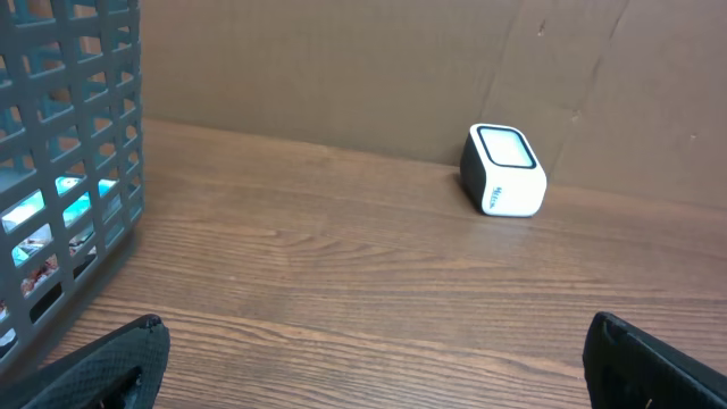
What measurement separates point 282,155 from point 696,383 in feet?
1.805

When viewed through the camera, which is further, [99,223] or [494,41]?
[494,41]

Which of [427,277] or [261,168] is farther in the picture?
[261,168]

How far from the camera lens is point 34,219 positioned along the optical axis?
0.194 m

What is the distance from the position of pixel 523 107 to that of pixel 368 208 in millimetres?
306

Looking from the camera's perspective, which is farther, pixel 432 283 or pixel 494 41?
pixel 494 41

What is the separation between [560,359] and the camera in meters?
0.313

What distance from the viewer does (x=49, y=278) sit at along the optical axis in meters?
0.213

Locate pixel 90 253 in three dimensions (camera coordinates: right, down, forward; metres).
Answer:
(-0.200, 0.035, 0.266)

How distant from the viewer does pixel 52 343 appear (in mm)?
254

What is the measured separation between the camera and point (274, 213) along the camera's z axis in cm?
43.5

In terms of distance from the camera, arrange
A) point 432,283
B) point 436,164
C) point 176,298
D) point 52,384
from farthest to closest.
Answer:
1. point 436,164
2. point 432,283
3. point 176,298
4. point 52,384

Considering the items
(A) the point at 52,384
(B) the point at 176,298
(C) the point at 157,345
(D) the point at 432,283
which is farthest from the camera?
(D) the point at 432,283

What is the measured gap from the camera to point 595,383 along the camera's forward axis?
0.088m

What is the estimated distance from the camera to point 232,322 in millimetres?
297

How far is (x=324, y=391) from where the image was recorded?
0.259m

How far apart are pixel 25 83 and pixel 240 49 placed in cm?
42.1

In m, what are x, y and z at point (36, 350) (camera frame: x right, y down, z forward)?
(-0.214, 0.094, 0.238)

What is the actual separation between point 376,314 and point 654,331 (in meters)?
0.277

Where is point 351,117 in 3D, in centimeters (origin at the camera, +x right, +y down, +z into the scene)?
(-2.2, -14.3, 59.9)

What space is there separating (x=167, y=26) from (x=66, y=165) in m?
0.423

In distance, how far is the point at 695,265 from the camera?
0.473 m

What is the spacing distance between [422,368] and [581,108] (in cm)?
49.2
